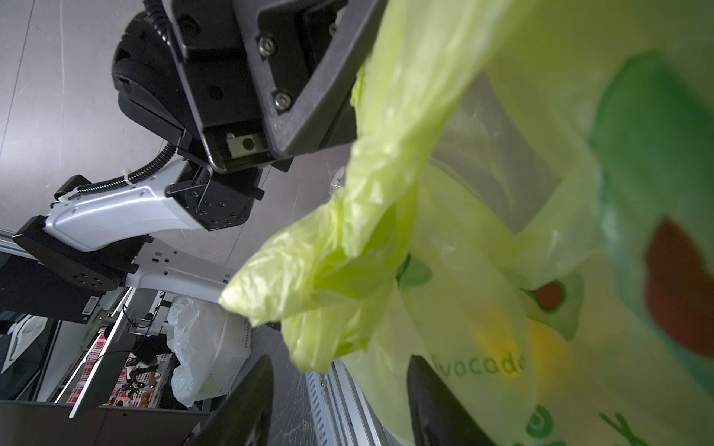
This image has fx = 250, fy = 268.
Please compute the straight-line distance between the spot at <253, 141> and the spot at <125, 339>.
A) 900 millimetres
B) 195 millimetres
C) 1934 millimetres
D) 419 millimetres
A
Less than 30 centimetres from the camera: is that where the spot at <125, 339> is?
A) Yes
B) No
B
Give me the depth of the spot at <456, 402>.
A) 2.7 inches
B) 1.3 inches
A
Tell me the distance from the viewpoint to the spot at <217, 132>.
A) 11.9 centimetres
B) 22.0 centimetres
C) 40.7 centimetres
A
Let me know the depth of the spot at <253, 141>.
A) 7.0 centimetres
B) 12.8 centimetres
B
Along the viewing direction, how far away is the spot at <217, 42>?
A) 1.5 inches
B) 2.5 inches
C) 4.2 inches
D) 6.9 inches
C
